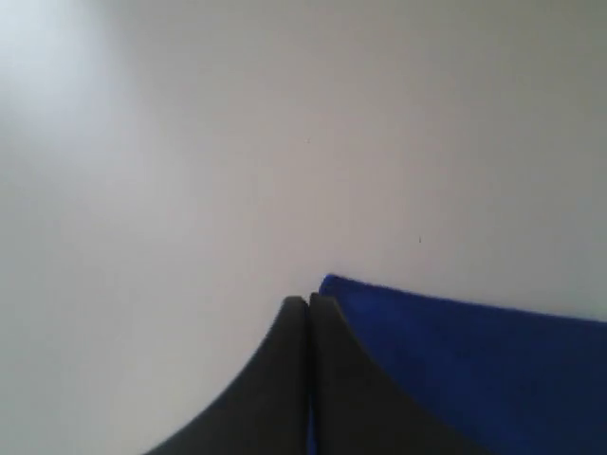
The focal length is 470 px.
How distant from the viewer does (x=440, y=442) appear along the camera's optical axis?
0.200ft

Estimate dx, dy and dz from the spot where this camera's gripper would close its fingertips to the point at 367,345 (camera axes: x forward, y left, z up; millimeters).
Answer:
(92, -28, -31)

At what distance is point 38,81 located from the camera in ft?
0.990

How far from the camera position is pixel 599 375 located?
0.202 meters

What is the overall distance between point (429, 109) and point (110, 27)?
0.732 feet

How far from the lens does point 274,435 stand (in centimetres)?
6.3

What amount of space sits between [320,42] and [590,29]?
0.180 m

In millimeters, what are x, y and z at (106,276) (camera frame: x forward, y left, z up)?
(234, 97, -35)

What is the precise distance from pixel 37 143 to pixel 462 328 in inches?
9.99

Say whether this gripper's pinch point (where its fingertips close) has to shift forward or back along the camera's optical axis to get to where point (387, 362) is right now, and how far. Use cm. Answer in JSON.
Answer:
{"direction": "forward", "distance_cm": 8.8}

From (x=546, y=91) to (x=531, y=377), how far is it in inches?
6.89

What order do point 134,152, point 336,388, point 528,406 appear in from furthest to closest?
point 134,152, point 528,406, point 336,388

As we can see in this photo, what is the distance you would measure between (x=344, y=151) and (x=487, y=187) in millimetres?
81

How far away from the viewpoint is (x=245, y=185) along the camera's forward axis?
25.9 centimetres

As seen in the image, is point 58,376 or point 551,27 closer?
point 58,376

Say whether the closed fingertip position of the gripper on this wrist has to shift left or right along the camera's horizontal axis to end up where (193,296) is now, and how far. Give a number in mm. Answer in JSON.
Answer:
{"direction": "left", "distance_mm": 54}

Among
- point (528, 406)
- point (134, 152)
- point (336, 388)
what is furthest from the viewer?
point (134, 152)

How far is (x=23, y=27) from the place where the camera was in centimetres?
32.8

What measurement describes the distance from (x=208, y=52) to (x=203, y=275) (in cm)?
15.9

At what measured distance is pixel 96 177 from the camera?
264mm

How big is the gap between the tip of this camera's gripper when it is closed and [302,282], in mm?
110

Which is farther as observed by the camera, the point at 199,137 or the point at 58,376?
the point at 199,137

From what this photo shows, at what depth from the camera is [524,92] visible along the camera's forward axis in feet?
0.946

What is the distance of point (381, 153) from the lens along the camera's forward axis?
26.8 centimetres

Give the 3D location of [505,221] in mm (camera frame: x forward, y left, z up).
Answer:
(245, -106, -8)

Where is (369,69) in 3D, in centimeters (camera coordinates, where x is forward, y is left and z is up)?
(30.1, -4.4, 8.8)

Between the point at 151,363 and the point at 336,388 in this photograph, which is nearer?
the point at 336,388
